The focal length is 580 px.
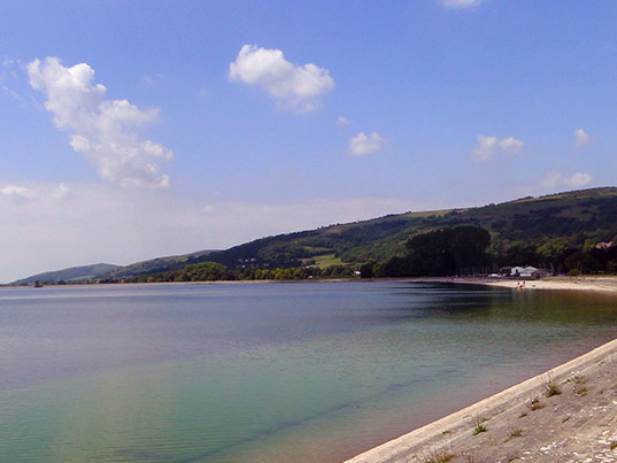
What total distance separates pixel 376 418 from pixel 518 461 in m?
6.29

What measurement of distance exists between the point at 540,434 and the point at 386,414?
548cm

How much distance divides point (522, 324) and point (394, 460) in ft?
95.5

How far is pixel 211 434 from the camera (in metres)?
12.8

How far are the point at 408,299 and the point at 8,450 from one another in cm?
6498

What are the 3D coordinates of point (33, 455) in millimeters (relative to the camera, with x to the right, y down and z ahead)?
(-5663, 4627, 11593)

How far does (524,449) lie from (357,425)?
17.7ft

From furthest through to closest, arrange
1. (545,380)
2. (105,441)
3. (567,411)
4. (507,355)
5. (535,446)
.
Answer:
(507,355)
(545,380)
(105,441)
(567,411)
(535,446)

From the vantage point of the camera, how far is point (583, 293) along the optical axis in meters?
70.2

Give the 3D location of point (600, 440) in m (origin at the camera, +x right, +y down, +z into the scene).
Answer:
(3.62, 2.60, 7.29)

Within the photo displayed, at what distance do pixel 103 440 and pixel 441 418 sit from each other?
7.47 meters

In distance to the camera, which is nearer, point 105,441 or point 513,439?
point 513,439

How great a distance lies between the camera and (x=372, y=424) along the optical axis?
13104 mm

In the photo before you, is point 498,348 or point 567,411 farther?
point 498,348

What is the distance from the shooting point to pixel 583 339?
26947 mm

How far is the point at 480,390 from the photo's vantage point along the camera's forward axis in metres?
16.4

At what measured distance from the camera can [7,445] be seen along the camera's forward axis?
1233 cm

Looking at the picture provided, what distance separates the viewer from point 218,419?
46.3 ft

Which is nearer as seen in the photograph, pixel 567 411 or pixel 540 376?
pixel 567 411

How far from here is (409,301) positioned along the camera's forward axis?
6834 centimetres

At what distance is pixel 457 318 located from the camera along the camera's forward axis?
4212 centimetres

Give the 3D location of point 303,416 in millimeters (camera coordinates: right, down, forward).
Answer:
(-121, 4568, 14158)

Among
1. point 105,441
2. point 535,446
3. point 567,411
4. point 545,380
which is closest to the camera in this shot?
point 535,446
